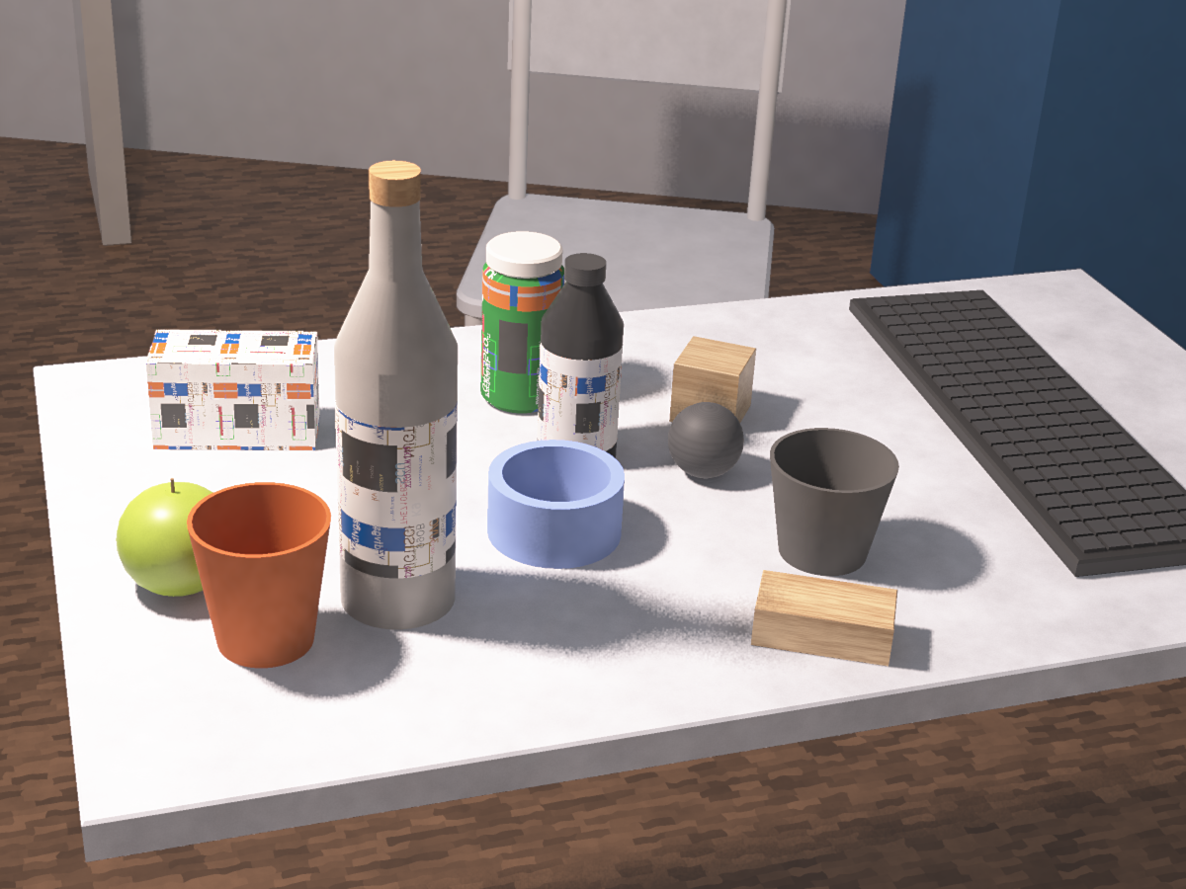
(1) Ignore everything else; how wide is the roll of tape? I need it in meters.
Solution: 0.09 metres.
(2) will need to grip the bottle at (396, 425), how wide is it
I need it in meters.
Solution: 0.07 metres.
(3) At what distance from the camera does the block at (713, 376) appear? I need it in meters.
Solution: 1.41 metres.
